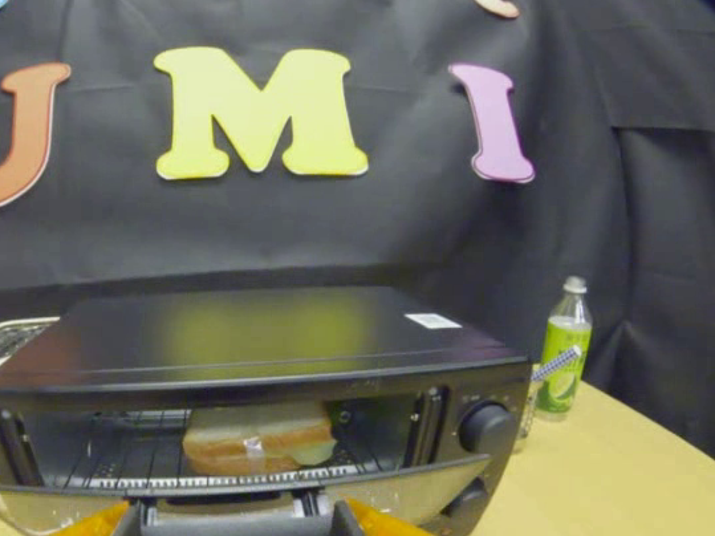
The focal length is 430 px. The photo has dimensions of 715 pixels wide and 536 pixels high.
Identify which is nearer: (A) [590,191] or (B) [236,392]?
(B) [236,392]

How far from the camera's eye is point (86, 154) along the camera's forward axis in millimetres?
552

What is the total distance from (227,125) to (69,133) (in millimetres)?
249

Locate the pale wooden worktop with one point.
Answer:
[641, 523]

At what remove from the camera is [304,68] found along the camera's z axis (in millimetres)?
706

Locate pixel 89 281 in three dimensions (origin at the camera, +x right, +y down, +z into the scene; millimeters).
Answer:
(-376, 9, 536)

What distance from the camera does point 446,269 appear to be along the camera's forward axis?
74.6 centimetres

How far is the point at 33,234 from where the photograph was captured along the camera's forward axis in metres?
0.514

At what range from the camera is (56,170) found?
1.748 feet

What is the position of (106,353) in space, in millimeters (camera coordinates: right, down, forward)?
(-142, 52, 213)

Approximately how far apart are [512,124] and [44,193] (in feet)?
2.813

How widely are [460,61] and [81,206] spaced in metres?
0.795

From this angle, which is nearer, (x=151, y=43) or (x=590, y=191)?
(x=151, y=43)

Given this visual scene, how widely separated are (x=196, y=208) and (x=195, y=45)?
365 mm

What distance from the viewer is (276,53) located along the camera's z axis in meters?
0.694

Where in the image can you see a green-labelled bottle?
(564, 353)

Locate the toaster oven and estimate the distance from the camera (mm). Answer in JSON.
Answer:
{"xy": [250, 390], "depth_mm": 188}

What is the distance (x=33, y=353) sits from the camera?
0.674 ft

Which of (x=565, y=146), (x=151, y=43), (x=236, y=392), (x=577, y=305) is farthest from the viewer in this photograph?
(x=565, y=146)

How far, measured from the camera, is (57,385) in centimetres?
16.6
